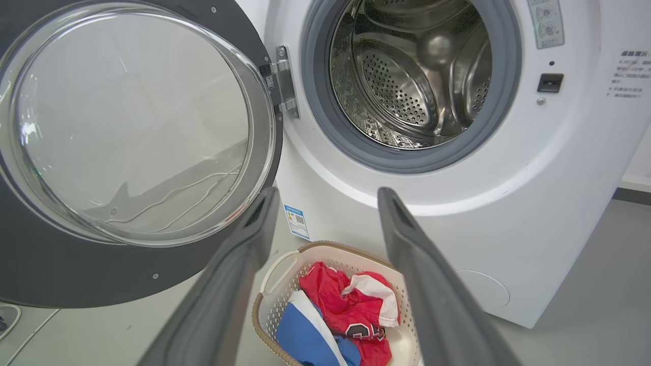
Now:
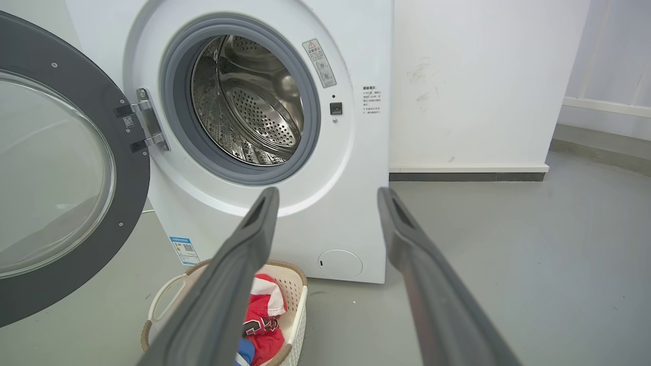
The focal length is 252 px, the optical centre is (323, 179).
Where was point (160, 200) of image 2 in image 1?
[282, 169]
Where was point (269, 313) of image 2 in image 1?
[381, 322]
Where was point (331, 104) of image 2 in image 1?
[544, 76]
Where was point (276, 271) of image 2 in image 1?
[395, 276]
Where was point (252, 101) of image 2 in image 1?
[384, 67]
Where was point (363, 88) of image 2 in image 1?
[622, 54]
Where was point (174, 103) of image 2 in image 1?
[314, 64]
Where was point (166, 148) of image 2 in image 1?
[296, 116]
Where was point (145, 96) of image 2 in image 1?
[284, 55]
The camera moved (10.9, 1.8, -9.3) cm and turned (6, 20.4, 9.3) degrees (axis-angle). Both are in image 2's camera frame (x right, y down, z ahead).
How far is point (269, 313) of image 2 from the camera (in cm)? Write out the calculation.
Match in image 1: (381, 322)
Lens distortion: small
With the camera's turn undone = (381, 322) rotated by (-6, -20.4, -9.3) degrees = (316, 349)
Disparity in x = 316 - 269 = 47 px
Pixels from centre = 316 - 323 = -7 px
Depth = (focal length · move right - pixels from centre · move ahead) / disparity = (252 · 10.9 - (-7) · (-9.3)) / 47 = (2746.8 - 65.1) / 47 = 2681.7 / 47 = 57.1 cm
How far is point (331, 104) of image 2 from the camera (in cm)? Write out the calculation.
Match in image 1: (544, 76)
Lens distortion: too large to triangulate
Depth by eye ≈ 46.7 cm
